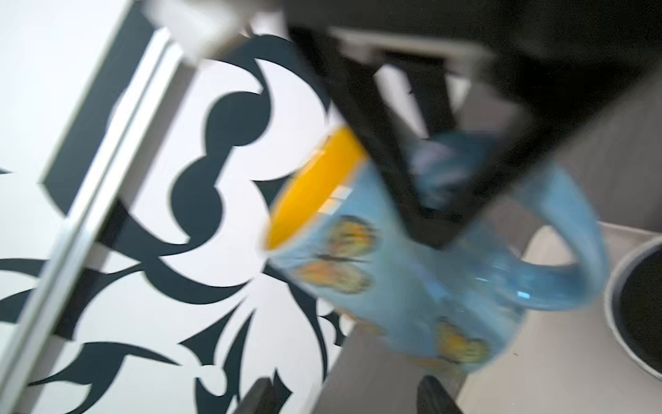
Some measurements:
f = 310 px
Prompt: How far off is the surface at (298, 116) from whoever took this picture in inches?
Response: 19.0 inches

Prompt: From the surface at (114, 309), how far is the surface at (142, 89) in inches?
Response: 10.8 inches

Prompt: Can you tell how far the surface at (142, 89) is from the camera in inches?
Response: 14.9 inches

Prompt: What depth does the camera see the surface at (67, 103) at in inches?
Response: 14.8 inches

